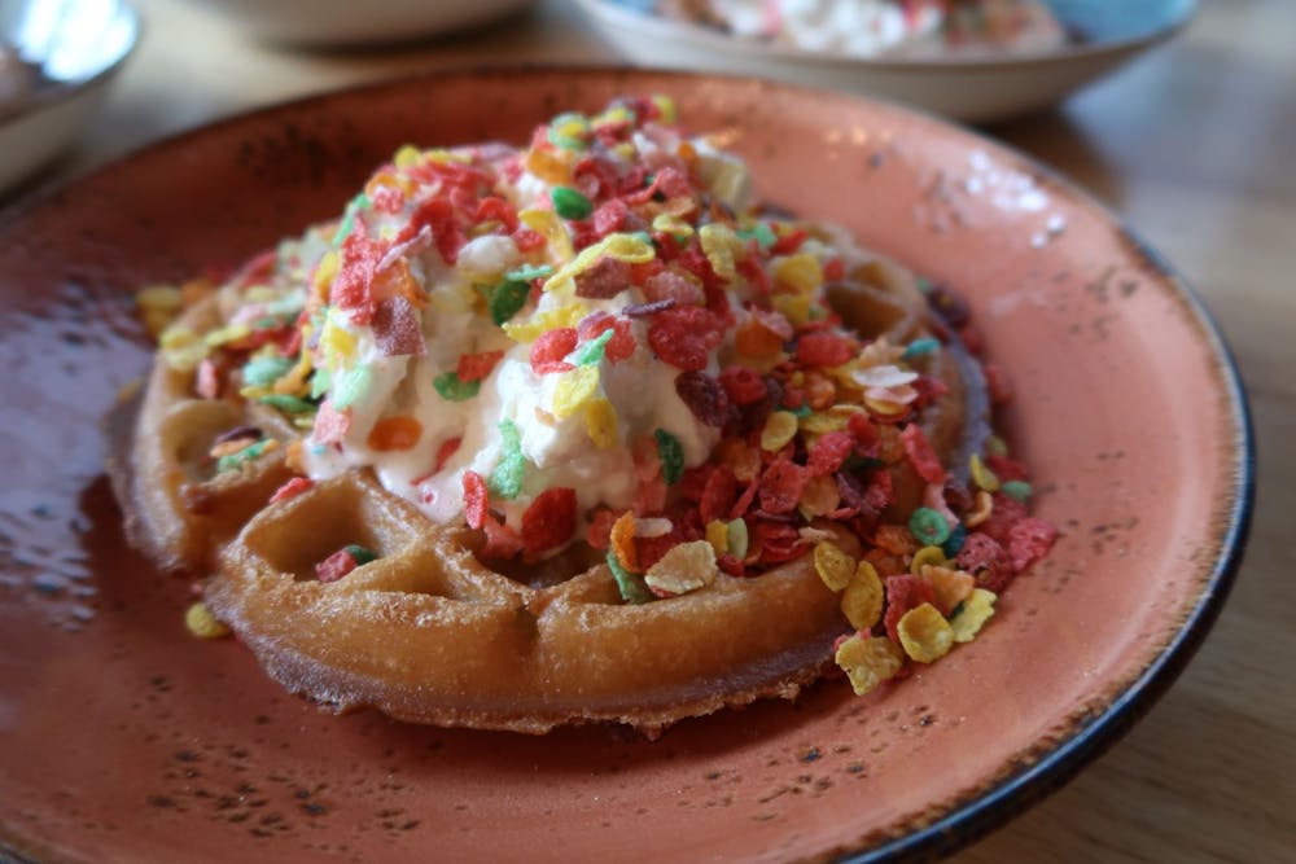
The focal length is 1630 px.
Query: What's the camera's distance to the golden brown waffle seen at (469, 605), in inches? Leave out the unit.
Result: 12.1
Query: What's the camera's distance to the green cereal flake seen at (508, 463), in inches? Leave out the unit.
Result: 12.4
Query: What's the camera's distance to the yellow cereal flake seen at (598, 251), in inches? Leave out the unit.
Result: 12.9
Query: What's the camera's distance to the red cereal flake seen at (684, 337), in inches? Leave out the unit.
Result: 12.7
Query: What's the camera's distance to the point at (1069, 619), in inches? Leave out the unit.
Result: 11.7
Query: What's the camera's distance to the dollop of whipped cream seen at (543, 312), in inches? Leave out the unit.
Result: 12.8
